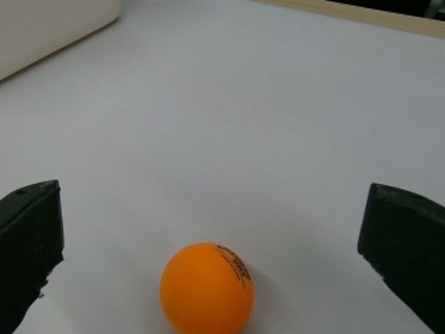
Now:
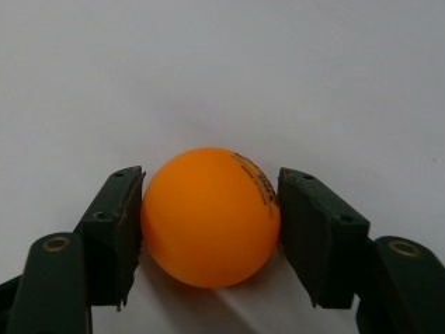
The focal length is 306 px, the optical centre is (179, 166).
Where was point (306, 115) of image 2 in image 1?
[272, 204]
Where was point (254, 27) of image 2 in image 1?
[228, 139]
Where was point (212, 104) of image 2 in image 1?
[203, 203]
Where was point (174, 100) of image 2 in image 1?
[175, 202]
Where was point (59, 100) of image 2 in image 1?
[90, 211]
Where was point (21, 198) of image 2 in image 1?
[70, 291]
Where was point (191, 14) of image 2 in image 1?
[181, 134]
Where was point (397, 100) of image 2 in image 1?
[338, 185]
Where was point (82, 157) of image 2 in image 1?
[111, 254]
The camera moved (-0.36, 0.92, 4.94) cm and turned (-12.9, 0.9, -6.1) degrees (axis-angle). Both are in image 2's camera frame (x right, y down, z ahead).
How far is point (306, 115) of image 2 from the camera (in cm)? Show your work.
Same point in image 1: (272, 204)
Lens distortion: small
With the camera's turn undone = (272, 204) rotated by (12.9, -0.9, 6.1) degrees = (265, 144)
Disparity in x = 265 - 306 = -41 px
Pixels from centre = 265 - 179 = 86 px
Depth = (focal length * move right - pixels from centre * move ahead) / disparity = (306 * (-0.36) - 86 * 4.94) / (-41) = (-110.16 - 424.84) / (-41) = -535 / (-41) = 13.0 cm
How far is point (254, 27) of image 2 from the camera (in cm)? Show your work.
Same point in image 1: (228, 139)
Lens distortion: small
With the camera's turn undone = (228, 139) rotated by (12.9, -0.9, 6.1) degrees = (232, 73)
Disparity in y = 73 - 27 = 46 px
Pixels from centre = 73 - 166 = -93 px
Depth = (focal length * move down - pixels from centre * move ahead) / disparity = (306 * 0.92 - (-93) * 4.94) / 46 = (281.52 - (-459.42)) / 46 = 740.94 / 46 = 16.1 cm
